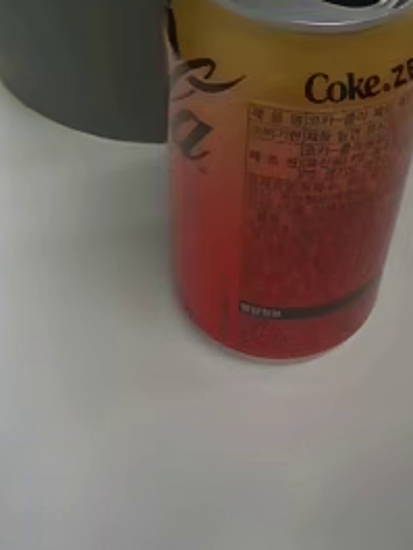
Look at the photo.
Query: Looking at this photo, is the spot at pixel 351,208 or the spot at pixel 160,416 farther from where the picture was taken?
Result: spot at pixel 160,416
Query: Let me know the depth of the small red-orange can at pixel 301,133. Report lengths in cm. Just the number.
Result: 17.7
Query: closer one? the spot at pixel 167,376 / the spot at pixel 376,181
Result: spot at pixel 376,181
Query: Tell me how far into the scene the spot at pixel 54,69 sits, measured from the camera. Report lengths in cm. Just the number.
Result: 29.9
Query: What's the 3D distance the spot at pixel 167,376 to the small red-orange can at pixel 301,133 (cm)? Just the number.
Result: 10.8
